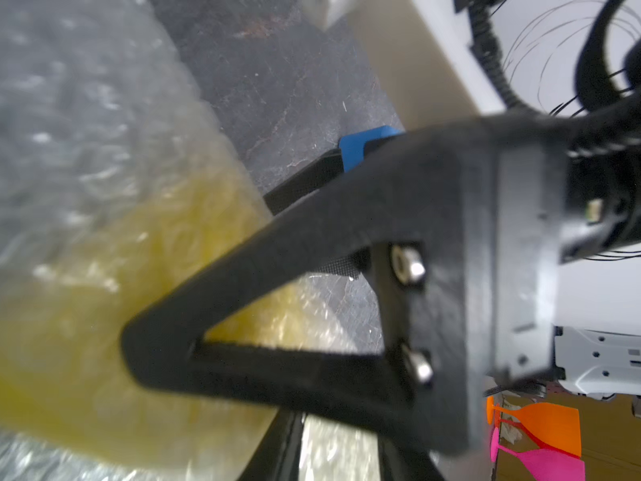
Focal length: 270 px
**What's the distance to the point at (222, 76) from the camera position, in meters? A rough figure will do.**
0.17 meters

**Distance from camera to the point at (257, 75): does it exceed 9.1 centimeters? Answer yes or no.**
Yes

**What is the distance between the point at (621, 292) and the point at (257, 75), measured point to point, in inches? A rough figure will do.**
28 inches

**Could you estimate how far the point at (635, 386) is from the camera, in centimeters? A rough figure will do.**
26 centimeters

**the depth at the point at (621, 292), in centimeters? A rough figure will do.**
47 centimeters

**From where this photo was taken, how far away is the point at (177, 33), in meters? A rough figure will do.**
0.15 meters

